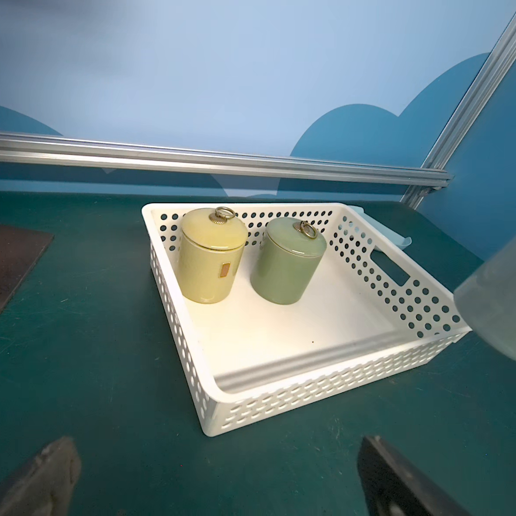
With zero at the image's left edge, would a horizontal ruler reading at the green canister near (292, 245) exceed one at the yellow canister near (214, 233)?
yes
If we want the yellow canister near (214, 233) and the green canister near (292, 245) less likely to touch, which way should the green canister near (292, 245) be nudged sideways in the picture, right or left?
right
